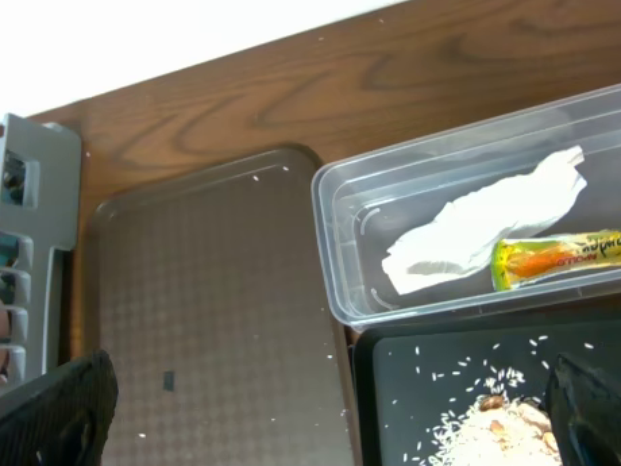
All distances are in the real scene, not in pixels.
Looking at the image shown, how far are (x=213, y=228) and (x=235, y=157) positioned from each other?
0.286 feet

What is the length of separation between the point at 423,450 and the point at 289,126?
0.35 m

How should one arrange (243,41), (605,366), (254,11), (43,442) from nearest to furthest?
1. (43,442)
2. (605,366)
3. (254,11)
4. (243,41)

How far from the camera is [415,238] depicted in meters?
0.40

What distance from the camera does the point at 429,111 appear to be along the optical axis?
0.45 metres

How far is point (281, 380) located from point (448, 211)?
0.743 feet

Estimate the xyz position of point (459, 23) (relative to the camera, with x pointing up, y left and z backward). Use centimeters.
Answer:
(22.6, -16.2, -46.5)

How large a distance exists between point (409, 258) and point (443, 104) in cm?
17.0

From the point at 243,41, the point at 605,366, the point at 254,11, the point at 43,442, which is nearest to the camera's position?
the point at 43,442

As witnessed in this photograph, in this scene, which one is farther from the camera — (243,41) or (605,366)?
(243,41)

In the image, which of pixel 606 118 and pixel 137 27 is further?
pixel 137 27

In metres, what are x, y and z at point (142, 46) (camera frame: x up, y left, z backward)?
(0.224, 0.201, -0.529)

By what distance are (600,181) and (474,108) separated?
13.5cm

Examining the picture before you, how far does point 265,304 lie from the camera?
0.45 m

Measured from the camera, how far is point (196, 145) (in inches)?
20.91

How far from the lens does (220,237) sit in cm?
48.8

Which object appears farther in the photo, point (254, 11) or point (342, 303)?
point (254, 11)

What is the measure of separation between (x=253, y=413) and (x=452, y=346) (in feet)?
0.66

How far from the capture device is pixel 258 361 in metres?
0.44

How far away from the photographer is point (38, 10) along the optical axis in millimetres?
465

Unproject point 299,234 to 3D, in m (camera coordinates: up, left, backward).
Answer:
(-0.001, 0.011, -0.460)

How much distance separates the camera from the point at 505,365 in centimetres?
37.0

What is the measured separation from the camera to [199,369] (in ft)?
1.50
